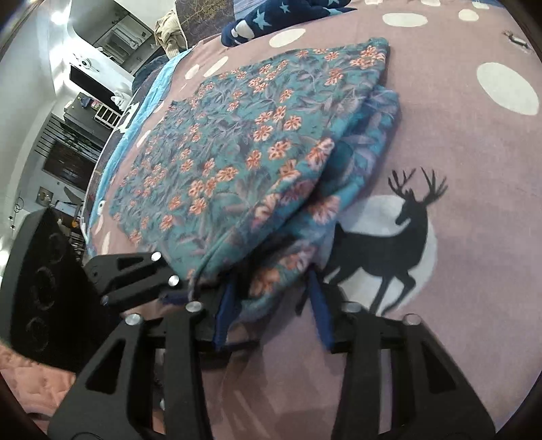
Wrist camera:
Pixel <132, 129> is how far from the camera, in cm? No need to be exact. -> 63 cm
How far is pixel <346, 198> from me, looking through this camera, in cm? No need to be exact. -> 11 cm
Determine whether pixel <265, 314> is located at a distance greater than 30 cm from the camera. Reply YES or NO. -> NO
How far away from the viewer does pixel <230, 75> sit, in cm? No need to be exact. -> 26 cm
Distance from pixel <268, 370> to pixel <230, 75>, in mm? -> 359 mm
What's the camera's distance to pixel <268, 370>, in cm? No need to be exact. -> 11 cm
